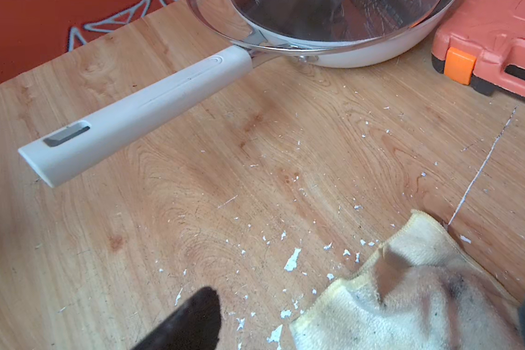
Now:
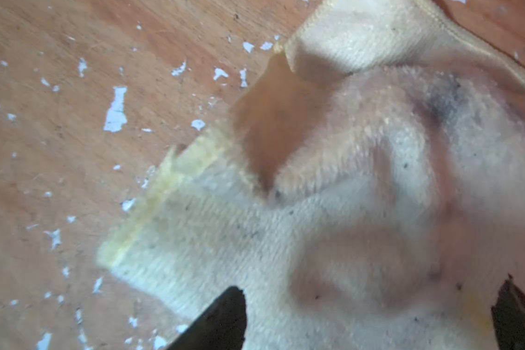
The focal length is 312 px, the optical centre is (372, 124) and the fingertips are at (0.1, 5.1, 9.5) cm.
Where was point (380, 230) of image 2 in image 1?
out of view
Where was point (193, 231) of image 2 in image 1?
[333, 324]
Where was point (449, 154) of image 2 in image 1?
[457, 317]
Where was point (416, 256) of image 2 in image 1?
out of view
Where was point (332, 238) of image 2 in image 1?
out of view
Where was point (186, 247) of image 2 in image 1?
[329, 331]
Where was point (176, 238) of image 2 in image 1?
[326, 324]
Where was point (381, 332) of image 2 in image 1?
out of view
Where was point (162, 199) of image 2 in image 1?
[325, 303]
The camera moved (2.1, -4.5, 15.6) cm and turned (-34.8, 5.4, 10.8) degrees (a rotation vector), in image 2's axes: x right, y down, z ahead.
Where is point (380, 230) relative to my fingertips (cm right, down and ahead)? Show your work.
Same point in image 1: out of view, so can't triangulate
Estimated depth ≈ 11.8 cm
Right of the camera ≈ 0.3 cm
Down from the camera ≈ 3.7 cm
Offset = (right, down, depth) - fingertips = (0.3, 3.7, 11.8) - (0.1, 5.1, 9.5) = (0.2, -1.4, 2.3) cm
Between the fingers? no
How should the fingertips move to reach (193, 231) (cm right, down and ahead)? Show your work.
Same point in image 1: (333, 324)
Lens distortion: small
Corrected for the turn = (333, 324) rotated by (34.8, -5.4, -10.8) degrees = (327, 120)
Disparity in x = 327 - 193 = 134 px
Pixels from centre = 327 - 372 = -45 px
Depth = (focal length × move right - pixels from centre × move ahead) / disparity = (312 × 2.1 - (-45) × 15.6) / 134 = (655.2 - (-702)) / 134 = 1357.2 / 134 = 10.1 cm
Right of the camera ≈ -5.8 cm
Down from the camera ≈ 3.2 cm
Offset = (right, down, depth) - fingertips = (-5.8, 3.2, 10.1) - (0.1, 5.1, 9.5) = (-5.9, -1.9, 0.6) cm
Between the fingers? no
